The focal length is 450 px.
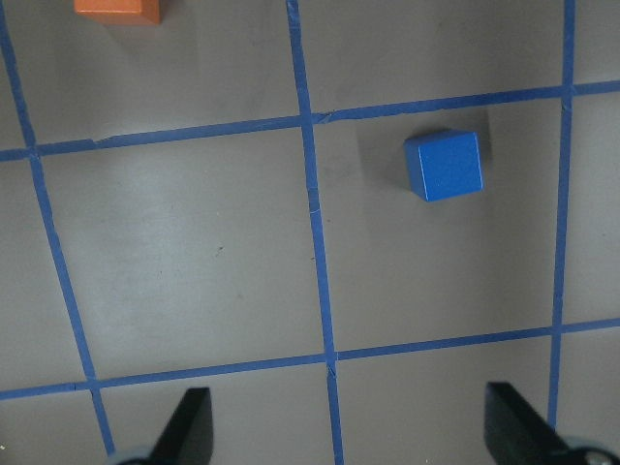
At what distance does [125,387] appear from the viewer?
0.465 metres

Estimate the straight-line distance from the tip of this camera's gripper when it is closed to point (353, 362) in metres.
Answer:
0.320

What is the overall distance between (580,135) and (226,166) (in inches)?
12.98

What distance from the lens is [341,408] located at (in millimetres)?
483

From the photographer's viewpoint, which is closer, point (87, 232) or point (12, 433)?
point (87, 232)

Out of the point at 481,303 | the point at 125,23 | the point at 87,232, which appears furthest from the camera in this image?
the point at 481,303

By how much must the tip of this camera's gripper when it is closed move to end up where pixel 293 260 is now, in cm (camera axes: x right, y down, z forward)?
(-3.0, -3.1, 27.7)

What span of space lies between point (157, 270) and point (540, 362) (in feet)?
1.336

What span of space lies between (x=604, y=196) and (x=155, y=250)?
1.426 ft

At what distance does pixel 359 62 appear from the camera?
1.289 ft

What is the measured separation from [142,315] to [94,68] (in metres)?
0.231

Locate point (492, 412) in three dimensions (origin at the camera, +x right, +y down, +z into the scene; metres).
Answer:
(0.056, 0.056, 0.139)

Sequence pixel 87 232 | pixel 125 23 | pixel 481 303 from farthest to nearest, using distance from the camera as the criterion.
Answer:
1. pixel 481 303
2. pixel 87 232
3. pixel 125 23

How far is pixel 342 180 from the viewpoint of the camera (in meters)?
0.419

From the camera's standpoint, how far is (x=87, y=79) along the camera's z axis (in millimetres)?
387

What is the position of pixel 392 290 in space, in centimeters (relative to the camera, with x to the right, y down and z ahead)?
(8.1, 5.8, 45.0)

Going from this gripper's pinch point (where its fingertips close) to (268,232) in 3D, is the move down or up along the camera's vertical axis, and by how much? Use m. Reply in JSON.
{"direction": "up", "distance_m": 0.058}

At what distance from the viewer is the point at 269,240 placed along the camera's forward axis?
1.415ft

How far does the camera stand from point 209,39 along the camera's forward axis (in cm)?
38.2

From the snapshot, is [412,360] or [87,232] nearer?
[87,232]

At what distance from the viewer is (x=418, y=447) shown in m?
0.500

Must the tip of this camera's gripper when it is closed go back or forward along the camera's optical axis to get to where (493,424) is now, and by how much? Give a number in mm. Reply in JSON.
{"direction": "back", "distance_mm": 22}

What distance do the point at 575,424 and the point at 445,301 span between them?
222 mm

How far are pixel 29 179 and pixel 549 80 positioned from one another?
47.8cm

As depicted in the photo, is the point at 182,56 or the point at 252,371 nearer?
the point at 182,56

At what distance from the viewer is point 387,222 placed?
431mm

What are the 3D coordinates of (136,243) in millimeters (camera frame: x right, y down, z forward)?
(-166, 10, 426)
